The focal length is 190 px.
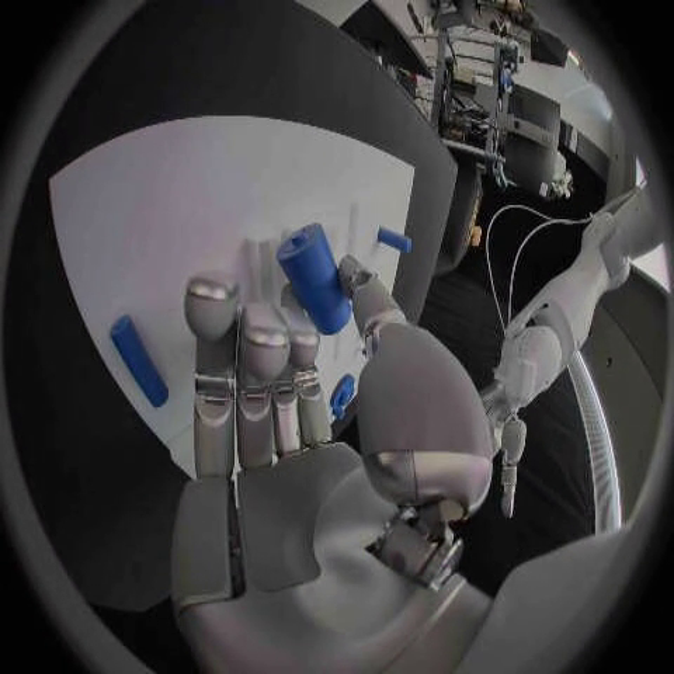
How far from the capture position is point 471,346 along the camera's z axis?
1352mm

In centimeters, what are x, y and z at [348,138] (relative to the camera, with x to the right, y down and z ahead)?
(1.6, -14.5, 13.5)

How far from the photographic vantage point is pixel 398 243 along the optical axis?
20.4 centimetres

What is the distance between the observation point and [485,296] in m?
2.02

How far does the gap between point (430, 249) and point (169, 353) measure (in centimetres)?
58.9

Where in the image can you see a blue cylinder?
(315, 278)

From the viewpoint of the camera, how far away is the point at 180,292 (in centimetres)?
9.4

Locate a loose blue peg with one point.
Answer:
[139,360]

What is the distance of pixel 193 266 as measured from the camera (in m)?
0.09

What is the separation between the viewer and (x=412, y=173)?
238 millimetres

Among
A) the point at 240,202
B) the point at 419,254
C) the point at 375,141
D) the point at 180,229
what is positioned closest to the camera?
the point at 180,229

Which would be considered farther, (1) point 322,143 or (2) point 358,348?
(2) point 358,348

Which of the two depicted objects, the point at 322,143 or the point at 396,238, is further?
the point at 396,238

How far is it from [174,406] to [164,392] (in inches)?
1.12

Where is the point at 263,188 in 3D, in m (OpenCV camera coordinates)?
(-0.046, -0.079, 0.107)

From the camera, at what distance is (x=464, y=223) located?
100.4 cm

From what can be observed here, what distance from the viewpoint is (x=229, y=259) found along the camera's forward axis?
0.11 metres

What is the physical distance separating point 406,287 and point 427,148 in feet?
0.83

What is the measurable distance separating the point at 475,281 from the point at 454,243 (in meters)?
1.71
